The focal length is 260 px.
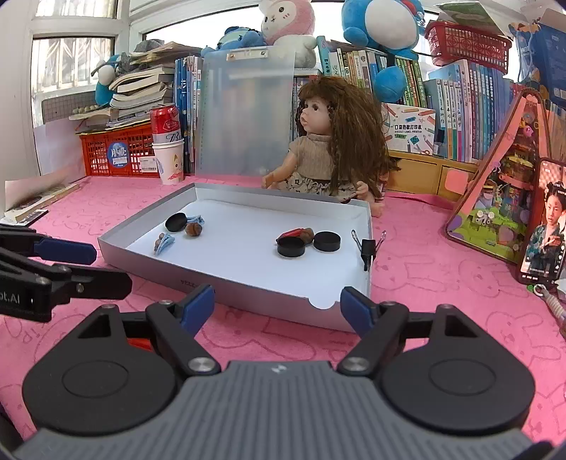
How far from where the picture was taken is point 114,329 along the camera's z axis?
0.215 feet

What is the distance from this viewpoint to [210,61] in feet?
1.72

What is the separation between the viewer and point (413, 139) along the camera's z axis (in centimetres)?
47.1

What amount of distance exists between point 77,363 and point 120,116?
2.413ft

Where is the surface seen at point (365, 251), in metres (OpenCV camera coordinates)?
(0.087, 0.026, 0.259)

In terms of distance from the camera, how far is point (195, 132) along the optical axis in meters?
0.58

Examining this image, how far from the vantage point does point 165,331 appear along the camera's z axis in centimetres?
7.0

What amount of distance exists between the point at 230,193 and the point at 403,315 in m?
0.39

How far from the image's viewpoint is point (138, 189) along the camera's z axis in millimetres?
545

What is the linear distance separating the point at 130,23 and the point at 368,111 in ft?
3.29

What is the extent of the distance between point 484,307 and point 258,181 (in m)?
0.47

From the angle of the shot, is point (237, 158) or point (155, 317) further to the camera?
point (237, 158)

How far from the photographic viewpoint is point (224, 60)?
51.6 centimetres

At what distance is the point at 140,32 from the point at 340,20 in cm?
76.1

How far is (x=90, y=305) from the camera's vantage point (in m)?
0.21

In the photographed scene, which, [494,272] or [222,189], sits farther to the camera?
[222,189]

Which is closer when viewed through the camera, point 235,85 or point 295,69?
point 295,69

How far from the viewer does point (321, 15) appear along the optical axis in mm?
517

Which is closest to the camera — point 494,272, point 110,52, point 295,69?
point 494,272

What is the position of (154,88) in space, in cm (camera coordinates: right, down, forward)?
(-30.7, -33.6, 53.0)

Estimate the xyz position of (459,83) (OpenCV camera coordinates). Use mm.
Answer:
(376, -298, 396)

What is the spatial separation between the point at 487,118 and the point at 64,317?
0.79 m

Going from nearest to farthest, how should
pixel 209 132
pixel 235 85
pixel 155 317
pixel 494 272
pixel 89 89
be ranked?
pixel 155 317 < pixel 494 272 < pixel 235 85 < pixel 209 132 < pixel 89 89
